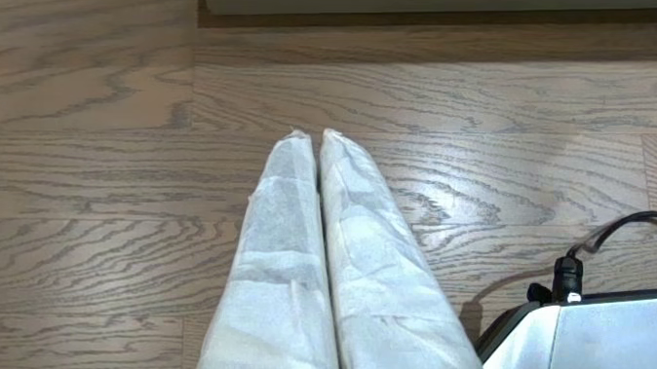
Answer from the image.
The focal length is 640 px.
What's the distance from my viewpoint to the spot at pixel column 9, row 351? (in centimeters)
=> Close to 79.6 cm.
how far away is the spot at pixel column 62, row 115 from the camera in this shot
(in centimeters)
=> Around 87.5 cm.
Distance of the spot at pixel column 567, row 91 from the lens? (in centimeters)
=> Somewhere near 92.1 cm.
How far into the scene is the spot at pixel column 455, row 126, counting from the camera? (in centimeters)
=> 90.2 cm or so.
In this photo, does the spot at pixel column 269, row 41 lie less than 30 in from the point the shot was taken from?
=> no
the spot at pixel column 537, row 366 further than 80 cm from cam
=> no
